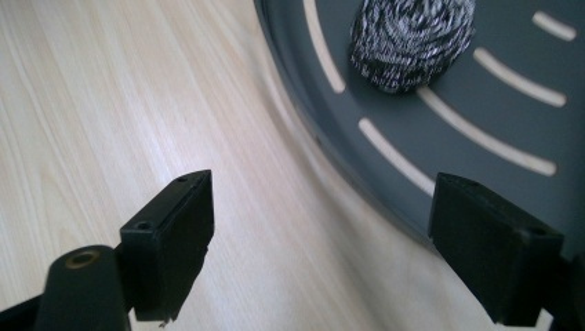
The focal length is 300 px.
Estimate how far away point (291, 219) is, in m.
0.18
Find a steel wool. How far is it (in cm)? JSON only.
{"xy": [413, 42], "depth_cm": 14.3}
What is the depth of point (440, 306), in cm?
16.0
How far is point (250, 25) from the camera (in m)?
0.20
